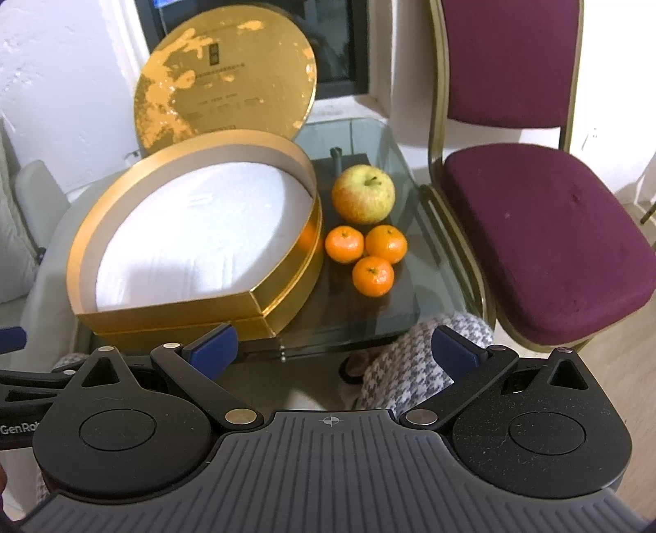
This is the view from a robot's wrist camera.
more distant of the gold box at (258, 313) / the cushion at (568, 263): The cushion
true width of the tangerine at (372, 274): 0.045 meters
the apple breadth: 0.078 meters
the houndstooth fabric at (406, 374) vs the apple nearer: The houndstooth fabric
